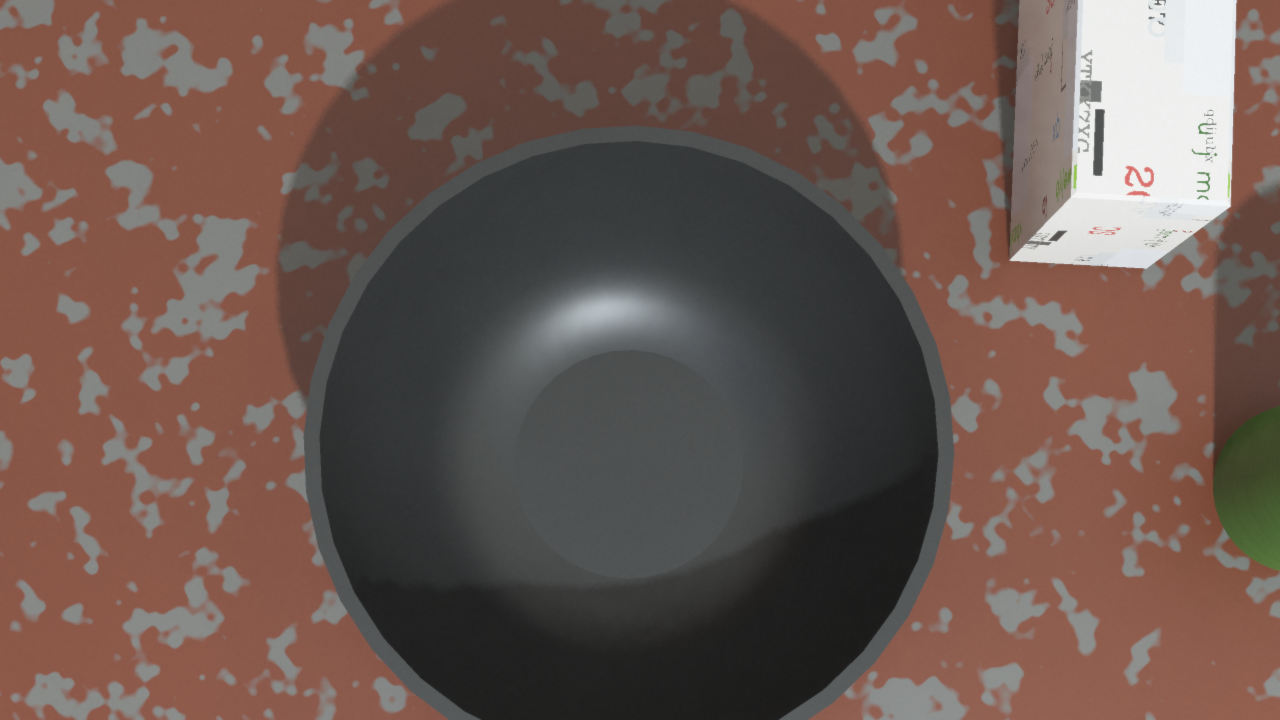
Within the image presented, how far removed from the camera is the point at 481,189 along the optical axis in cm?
47.2

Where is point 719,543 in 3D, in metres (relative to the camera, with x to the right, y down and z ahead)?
(0.016, 0.038, 0.505)

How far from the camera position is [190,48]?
0.522 metres

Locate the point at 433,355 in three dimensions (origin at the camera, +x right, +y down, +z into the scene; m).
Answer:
(-0.042, -0.001, 0.497)

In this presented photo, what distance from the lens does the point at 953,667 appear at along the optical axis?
50.7cm

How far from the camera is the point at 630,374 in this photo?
1.672 ft

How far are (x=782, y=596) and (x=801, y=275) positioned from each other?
65mm

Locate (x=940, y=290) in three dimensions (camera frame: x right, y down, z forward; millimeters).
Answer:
(64, -15, 516)

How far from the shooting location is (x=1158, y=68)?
0.446 metres

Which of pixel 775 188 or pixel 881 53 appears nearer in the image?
pixel 775 188

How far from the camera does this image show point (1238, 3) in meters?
0.524

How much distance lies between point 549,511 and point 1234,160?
0.164 metres

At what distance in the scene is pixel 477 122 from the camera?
1.706ft

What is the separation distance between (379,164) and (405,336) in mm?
48

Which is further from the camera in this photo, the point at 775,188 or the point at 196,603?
the point at 196,603

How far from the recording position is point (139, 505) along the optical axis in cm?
51.0

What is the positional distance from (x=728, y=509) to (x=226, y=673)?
10.9 centimetres

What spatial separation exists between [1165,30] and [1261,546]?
0.369 feet

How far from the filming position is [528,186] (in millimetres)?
481

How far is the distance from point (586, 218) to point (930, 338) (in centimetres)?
7.7
